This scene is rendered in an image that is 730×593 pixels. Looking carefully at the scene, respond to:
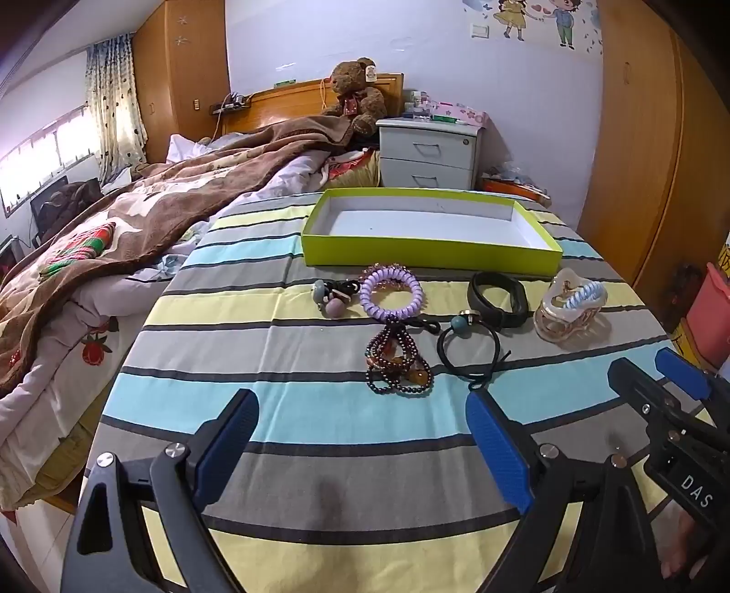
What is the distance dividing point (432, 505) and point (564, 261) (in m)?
0.322

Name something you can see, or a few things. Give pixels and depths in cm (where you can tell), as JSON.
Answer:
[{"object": "purple coil hair tie", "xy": [391, 290]}, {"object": "black band", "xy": [498, 299]}, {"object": "striped cloth", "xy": [320, 438], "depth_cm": 14.9}, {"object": "bobble hair tie", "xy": [330, 294]}, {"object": "teal bead", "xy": [459, 325], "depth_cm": 20.1}, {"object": "green box", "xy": [429, 256], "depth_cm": 25.7}]

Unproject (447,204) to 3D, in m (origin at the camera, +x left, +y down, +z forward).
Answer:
(-0.121, -0.154, 0.360)

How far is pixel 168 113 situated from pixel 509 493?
8.004 ft

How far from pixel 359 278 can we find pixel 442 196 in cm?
20.3

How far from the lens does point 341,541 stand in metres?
0.104

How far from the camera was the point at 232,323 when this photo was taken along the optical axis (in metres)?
0.220

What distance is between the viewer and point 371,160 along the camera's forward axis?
1.045m

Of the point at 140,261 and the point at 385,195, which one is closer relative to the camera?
the point at 385,195

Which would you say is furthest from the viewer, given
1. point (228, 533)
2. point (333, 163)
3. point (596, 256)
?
point (333, 163)

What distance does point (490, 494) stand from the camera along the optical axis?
0.383 ft

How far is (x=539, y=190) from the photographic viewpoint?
1.062 m

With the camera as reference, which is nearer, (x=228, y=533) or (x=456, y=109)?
(x=228, y=533)

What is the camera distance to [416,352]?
180 mm

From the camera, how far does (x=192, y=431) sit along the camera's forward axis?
0.147 meters

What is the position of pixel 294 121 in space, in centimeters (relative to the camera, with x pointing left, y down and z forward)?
(30.1, -86.7, 102.0)

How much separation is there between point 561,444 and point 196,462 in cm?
19.2

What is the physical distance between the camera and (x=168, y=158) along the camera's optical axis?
56.41 inches
